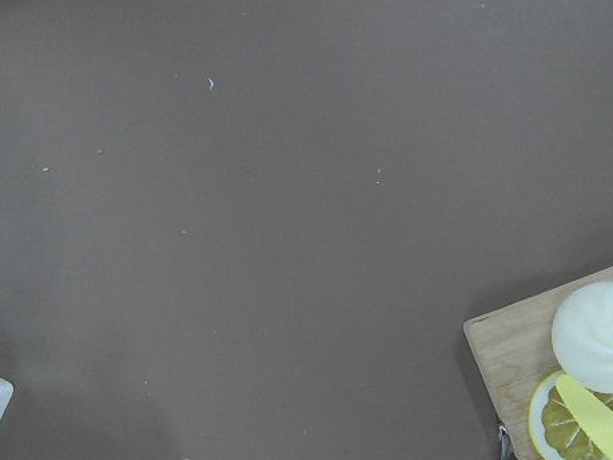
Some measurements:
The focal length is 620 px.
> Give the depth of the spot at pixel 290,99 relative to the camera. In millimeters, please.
400 millimeters
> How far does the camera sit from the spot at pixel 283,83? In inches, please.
15.8 inches
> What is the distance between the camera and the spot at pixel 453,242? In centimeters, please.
37.3 centimeters
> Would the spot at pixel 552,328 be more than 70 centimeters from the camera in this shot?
No
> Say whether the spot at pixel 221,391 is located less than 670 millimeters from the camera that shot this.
Yes
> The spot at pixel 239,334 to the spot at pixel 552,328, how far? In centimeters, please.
18.2 centimeters
